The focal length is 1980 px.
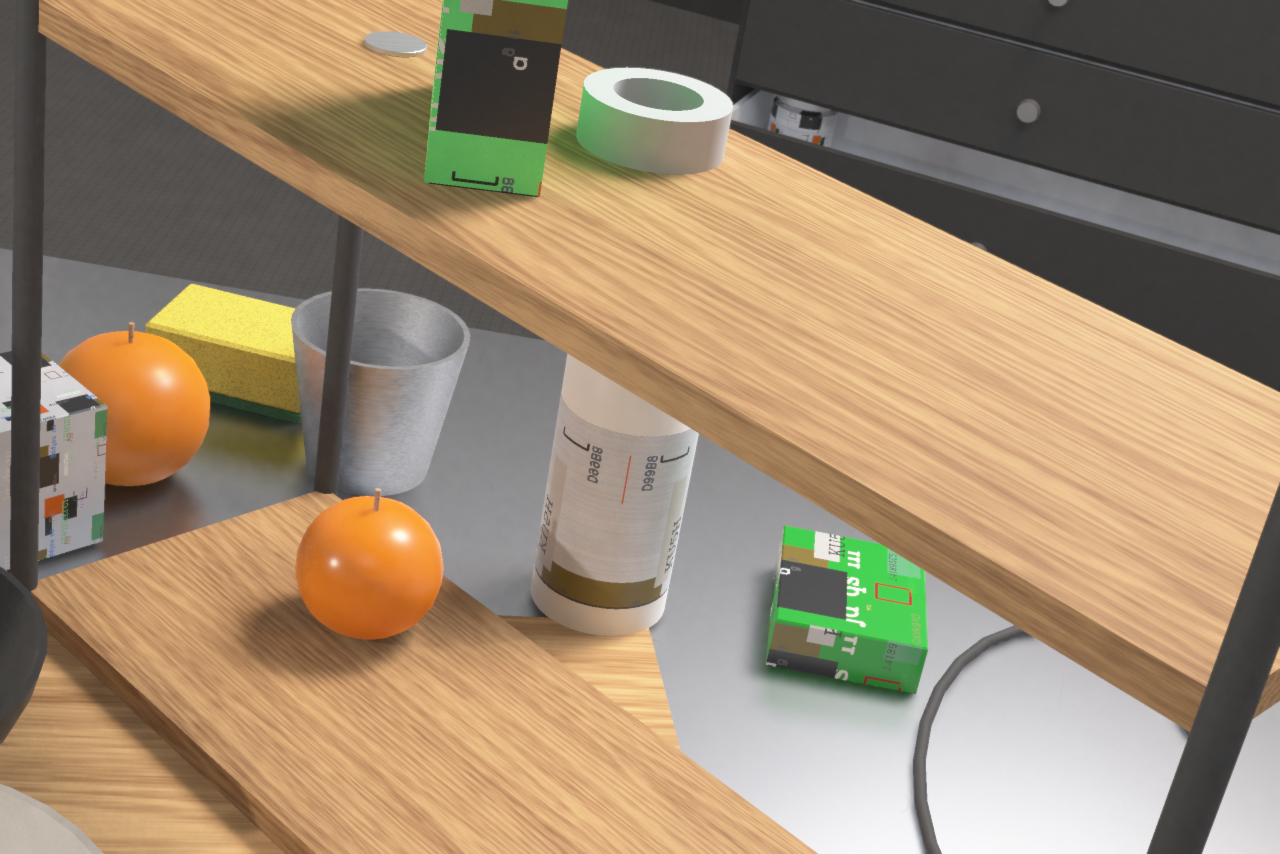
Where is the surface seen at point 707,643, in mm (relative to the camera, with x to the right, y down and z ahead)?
(32, 101, 928)

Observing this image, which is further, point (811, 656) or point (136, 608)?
point (811, 656)

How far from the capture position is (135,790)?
77.3 cm

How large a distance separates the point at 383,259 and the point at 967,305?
2.318 metres

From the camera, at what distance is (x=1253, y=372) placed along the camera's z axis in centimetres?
224.0

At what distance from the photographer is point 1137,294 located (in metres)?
2.255

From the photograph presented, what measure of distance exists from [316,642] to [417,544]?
0.064m

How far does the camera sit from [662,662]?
909 mm

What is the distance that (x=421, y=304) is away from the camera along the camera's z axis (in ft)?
3.351

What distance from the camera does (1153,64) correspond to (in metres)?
2.274

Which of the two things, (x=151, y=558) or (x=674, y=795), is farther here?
(x=151, y=558)

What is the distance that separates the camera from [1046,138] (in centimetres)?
235.4

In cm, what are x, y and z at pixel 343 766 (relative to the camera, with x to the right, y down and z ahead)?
(-11.8, 13.5, 78.6)

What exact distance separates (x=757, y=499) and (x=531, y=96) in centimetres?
46.7

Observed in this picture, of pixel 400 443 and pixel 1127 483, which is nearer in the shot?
pixel 1127 483

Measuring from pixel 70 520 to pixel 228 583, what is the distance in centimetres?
8.2

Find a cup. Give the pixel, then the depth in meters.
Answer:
[382,396], 0.958 meters

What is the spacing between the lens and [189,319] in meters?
1.052
